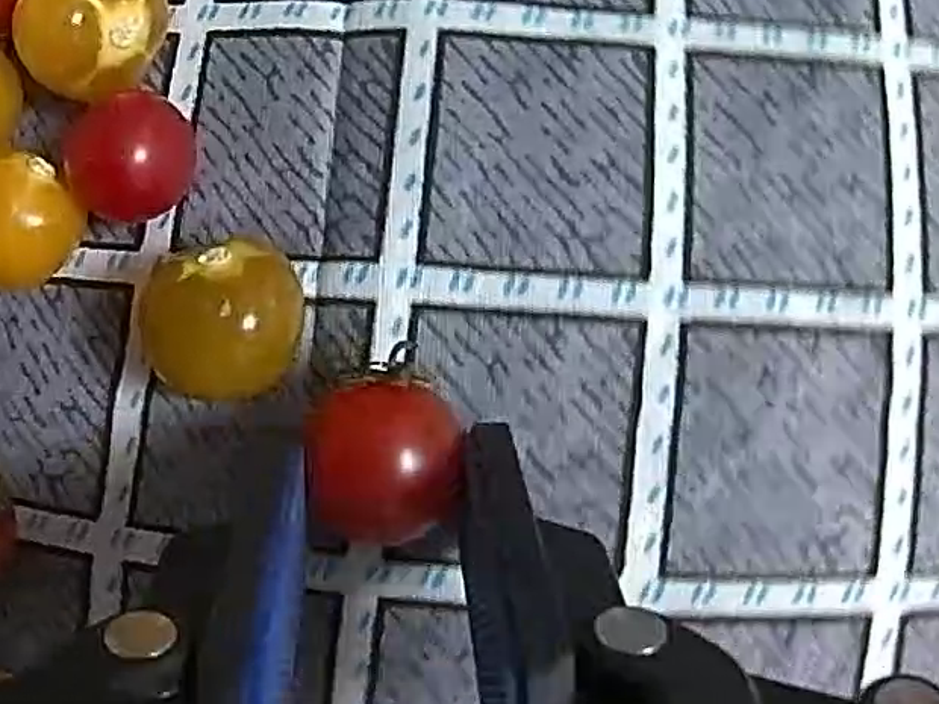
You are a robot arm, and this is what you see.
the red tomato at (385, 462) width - 2.0 cm.
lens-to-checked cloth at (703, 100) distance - 13.9 cm.
